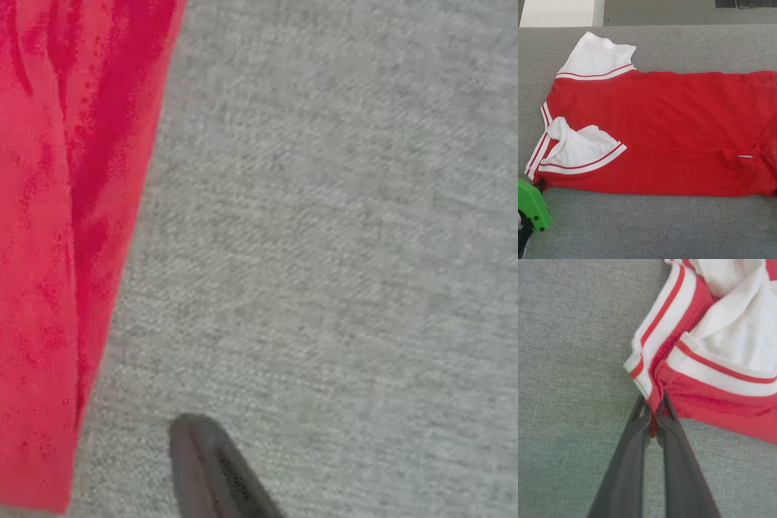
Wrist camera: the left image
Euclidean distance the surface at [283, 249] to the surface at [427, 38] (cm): 3.9
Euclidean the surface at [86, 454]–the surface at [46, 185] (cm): 4.2
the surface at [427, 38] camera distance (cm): 13.4
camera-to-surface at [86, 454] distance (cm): 11.3
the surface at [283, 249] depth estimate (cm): 12.5
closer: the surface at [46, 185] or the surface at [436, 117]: surface at [46, 185]
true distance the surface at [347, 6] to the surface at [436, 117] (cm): 2.2
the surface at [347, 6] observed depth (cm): 13.1
